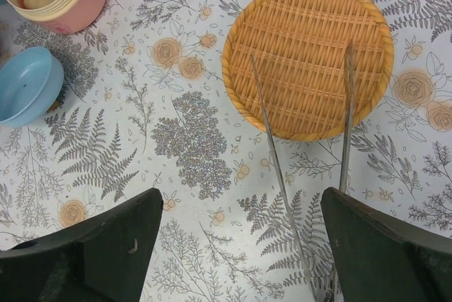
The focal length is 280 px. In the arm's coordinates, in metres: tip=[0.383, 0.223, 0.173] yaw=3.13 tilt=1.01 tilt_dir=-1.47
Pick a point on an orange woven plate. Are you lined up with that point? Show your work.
Orange woven plate: pixel (294, 32)
Where the gripper would land if lowered straight down: (270, 193)
Offset right in the picture ≈ 0.032 m
Offset up in the picture ≈ 0.179 m
Picture right, in the arm's axes = (cos(yaw), sin(yaw)) = (cos(3.13), sin(3.13)) = (-1.000, 0.012)
Picture up, in the arm's axes = (-sin(yaw), cos(yaw)) = (-0.012, -1.000)
Move = offset right × picture right + offset up × picture up = 0.032 × (-1.000, 0.012) + 0.179 × (-0.012, -1.000) = (-0.034, -0.179) m
Goal = tip + move = (0.383, 0.223) + (-0.034, -0.179) = (0.349, 0.044) m
Length of the move = √((-0.034)² + (-0.179)²) = 0.182 m
Lined up (within 0.02 m)? 0.182 ≥ 0.02, so no
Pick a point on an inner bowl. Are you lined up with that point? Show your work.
Inner bowl: pixel (19, 81)
Where the gripper would land if lowered straight down: (270, 193)
Offset right in the picture ≈ -0.341 m
Offset up in the picture ≈ 0.155 m
Picture right, in the arm's axes = (cos(yaw), sin(yaw)) = (cos(3.13), sin(3.13)) = (-1.000, 0.012)
Picture up, in the arm's axes = (-sin(yaw), cos(yaw)) = (-0.012, -1.000)
Move = offset right × picture right + offset up × picture up = -0.341 × (-1.000, 0.012) + 0.155 × (-0.012, -1.000) = (0.339, -0.159) m
Goal = tip + move = (0.383, 0.223) + (0.339, -0.159) = (0.722, 0.064) m
Length of the move = √(0.339² + (-0.159)²) = 0.374 m
Lined up (within 0.02 m)? 0.374 ≥ 0.02, so no
